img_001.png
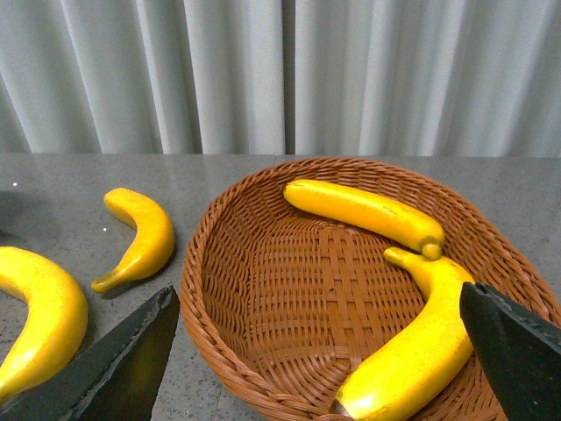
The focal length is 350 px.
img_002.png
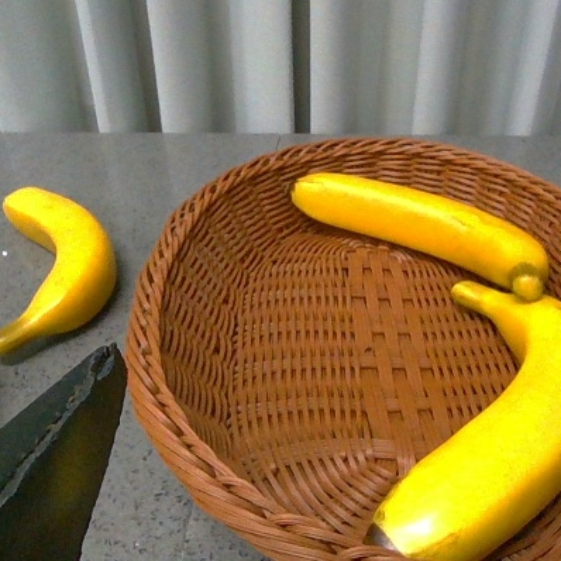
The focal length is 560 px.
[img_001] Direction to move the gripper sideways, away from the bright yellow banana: left.
